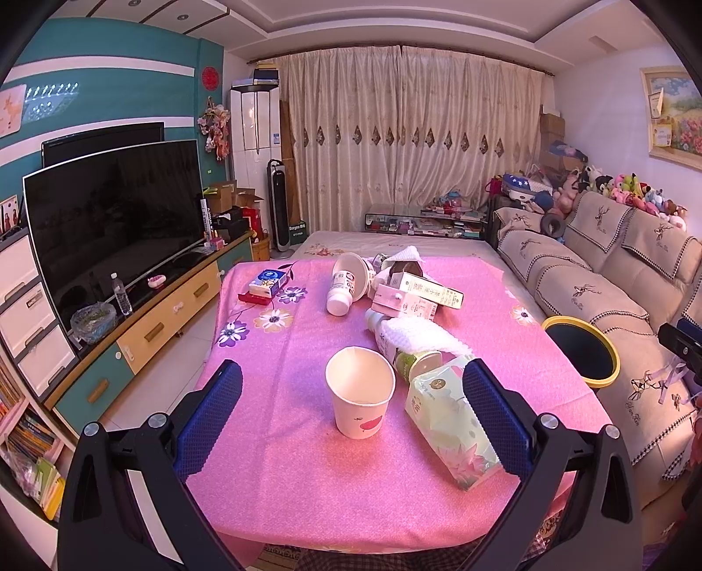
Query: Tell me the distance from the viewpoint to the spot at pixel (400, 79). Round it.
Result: 85 inches
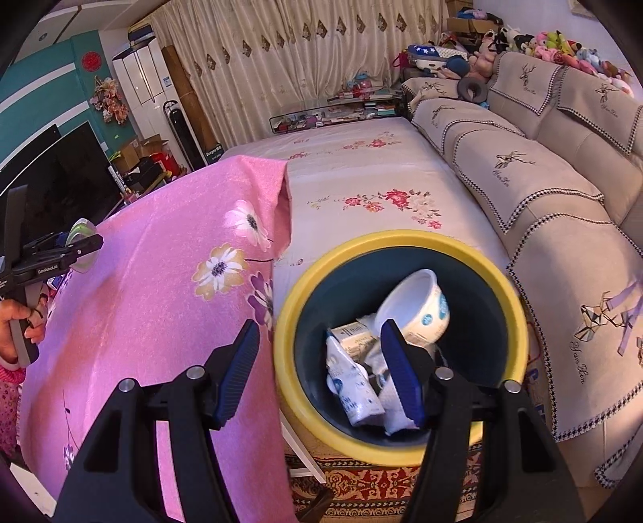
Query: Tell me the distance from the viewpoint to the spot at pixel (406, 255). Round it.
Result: 11 inches
